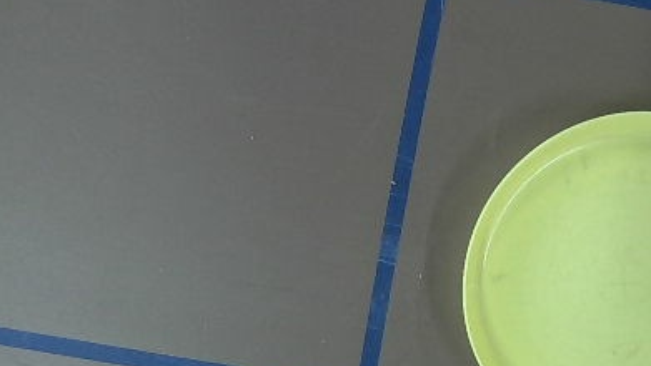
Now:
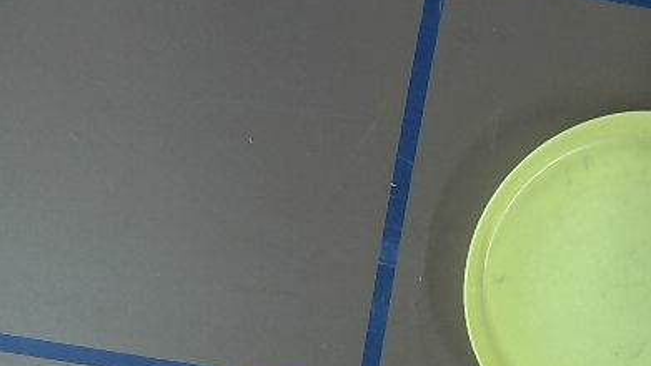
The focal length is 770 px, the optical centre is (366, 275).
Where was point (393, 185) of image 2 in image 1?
[393, 183]
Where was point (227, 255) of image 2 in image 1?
[228, 251]
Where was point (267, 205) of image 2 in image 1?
[268, 202]
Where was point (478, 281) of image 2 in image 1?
[477, 279]
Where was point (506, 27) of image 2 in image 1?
[507, 27]
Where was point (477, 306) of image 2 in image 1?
[475, 304]
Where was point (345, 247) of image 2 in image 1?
[345, 244]
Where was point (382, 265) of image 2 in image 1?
[381, 262]
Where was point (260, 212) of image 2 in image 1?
[261, 208]
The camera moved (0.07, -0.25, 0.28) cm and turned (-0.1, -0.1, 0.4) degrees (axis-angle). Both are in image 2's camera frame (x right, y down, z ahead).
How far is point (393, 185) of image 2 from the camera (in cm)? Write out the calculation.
Match in image 1: (393, 183)
Lens distortion: small
With the camera's turn undone = (393, 183) rotated by (0.1, 0.1, -0.4) degrees = (394, 181)
Disparity in y = 181 − 185 = -4 px, too small to triangulate
Estimated depth ≈ 40.9 cm
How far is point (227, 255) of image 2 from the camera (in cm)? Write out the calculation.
Match in image 1: (228, 251)
Lens distortion: small
With the camera's turn undone = (228, 251) rotated by (0.1, 0.1, -0.4) degrees = (229, 251)
Disparity in y = 251 − 255 = -4 px, too small to triangulate
Estimated depth ≈ 41.2 cm
